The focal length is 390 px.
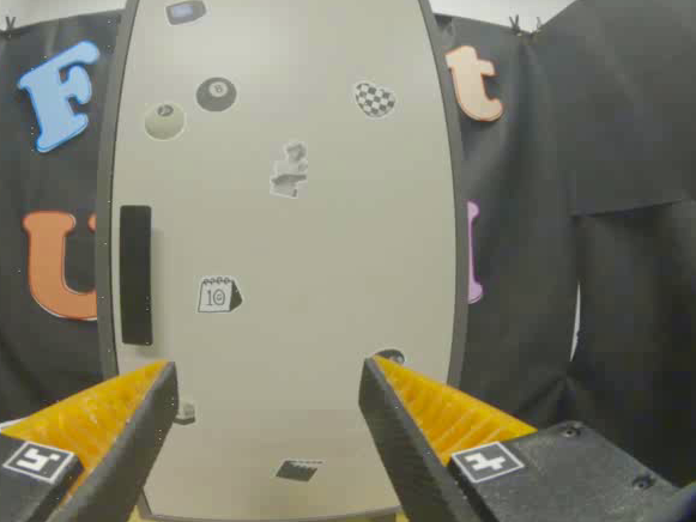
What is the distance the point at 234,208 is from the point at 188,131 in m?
0.12

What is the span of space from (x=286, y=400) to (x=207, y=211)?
10.41 inches

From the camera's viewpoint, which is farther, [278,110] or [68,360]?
[68,360]

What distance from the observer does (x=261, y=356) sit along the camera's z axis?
1.348 ft

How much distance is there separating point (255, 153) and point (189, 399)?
333 millimetres

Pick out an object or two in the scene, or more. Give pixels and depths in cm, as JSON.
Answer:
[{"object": "tall pale shoe cabinet", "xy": [312, 256], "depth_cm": 41.6}, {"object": "black vertical handle", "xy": [135, 274], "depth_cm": 35.8}]

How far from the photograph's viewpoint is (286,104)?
0.40 metres

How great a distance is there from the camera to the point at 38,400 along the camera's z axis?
2.691 feet

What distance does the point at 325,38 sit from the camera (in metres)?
0.40

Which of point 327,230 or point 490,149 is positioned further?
point 490,149

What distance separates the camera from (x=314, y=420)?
0.43 metres

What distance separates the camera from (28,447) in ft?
0.18

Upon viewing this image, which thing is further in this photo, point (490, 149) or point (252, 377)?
point (490, 149)

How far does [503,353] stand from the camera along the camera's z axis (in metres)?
1.10

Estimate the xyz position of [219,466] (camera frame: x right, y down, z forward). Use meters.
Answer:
(-0.142, 0.312, 0.411)

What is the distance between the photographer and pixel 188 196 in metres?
0.38

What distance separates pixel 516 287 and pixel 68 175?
1.37 meters

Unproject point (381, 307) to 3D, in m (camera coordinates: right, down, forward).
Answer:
(0.039, 0.060, 0.434)
